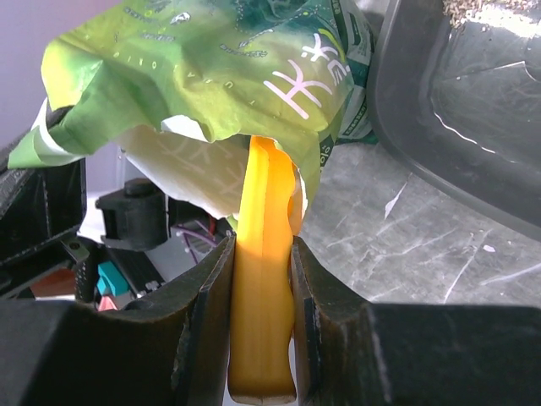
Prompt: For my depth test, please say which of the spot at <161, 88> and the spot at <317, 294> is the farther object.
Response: spot at <161, 88>

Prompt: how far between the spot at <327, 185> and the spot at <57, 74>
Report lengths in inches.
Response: 10.1

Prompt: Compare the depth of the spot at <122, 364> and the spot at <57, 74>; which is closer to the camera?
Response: spot at <122, 364>

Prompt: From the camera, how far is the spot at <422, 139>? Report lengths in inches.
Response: 10.6

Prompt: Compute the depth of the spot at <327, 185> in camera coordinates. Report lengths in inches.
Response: 14.2

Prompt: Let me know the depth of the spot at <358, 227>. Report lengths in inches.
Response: 13.6

